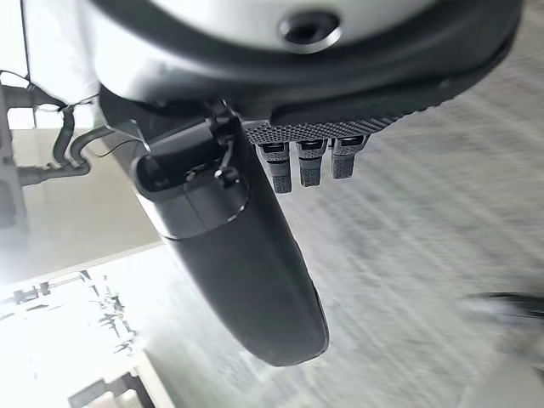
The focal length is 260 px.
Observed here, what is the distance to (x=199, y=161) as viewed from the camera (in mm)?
61

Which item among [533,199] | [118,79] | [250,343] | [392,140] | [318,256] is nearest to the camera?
[118,79]

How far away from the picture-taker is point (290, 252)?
0.256ft

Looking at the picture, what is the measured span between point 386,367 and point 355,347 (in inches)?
3.69

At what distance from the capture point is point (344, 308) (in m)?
0.78

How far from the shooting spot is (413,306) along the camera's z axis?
0.64 metres

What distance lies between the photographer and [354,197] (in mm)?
678

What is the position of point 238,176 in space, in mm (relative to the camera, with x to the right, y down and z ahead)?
(-8, -9, 63)

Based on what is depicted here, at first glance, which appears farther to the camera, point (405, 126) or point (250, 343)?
point (405, 126)

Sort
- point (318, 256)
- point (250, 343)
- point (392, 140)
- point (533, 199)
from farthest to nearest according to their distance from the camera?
point (318, 256) → point (392, 140) → point (533, 199) → point (250, 343)

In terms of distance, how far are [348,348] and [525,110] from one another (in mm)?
736

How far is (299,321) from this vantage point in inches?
3.37

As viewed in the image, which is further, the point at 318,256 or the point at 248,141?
the point at 318,256

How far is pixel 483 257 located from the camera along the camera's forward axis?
520 mm

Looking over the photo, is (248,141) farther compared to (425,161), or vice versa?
(425,161)

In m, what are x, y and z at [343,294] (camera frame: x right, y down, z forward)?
(0.220, 0.248, 0.775)

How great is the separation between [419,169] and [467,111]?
13.2 cm

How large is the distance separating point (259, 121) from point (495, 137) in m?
0.58

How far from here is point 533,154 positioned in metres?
0.44

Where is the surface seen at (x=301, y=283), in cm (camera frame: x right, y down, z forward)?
(1.0, 2.3, 8.3)

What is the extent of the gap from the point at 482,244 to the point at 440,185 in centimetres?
14.1

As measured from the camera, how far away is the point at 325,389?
91.4 centimetres
